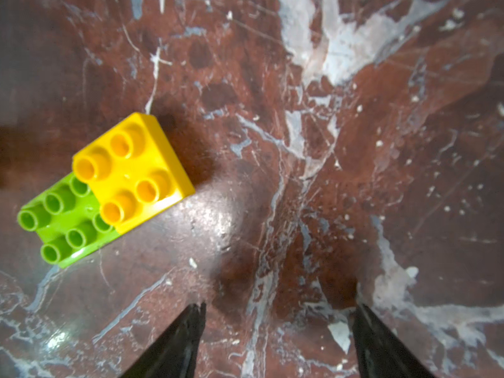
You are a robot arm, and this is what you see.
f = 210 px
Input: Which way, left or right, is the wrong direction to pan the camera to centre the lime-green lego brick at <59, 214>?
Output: right
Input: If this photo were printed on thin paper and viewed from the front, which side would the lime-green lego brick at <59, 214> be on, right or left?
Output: left
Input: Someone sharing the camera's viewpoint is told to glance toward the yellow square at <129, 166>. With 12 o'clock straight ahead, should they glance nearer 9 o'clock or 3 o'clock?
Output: 9 o'clock
